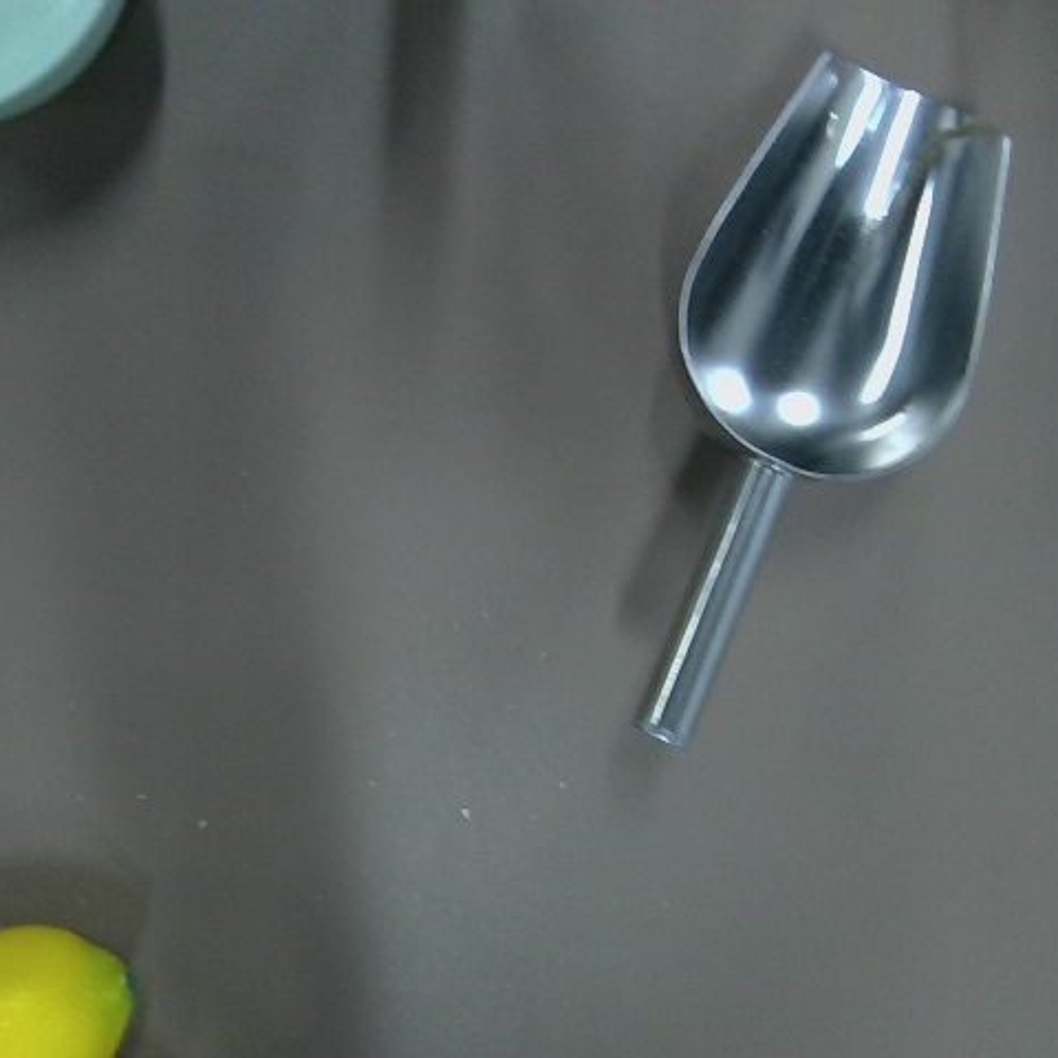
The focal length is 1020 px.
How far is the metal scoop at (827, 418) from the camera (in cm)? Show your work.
Physical size ≈ 7.9 cm
Endpoints: (695, 385), (930, 444)
Size in pixels = √((930 - 695)² + (444 - 385)²) = 242 px
Depth = focal length × physical size / size in pixels = 1020 × 7.9 / 242 = 33.3 cm
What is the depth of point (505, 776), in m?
0.39
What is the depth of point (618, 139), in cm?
36.0
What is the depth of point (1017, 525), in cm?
38.0
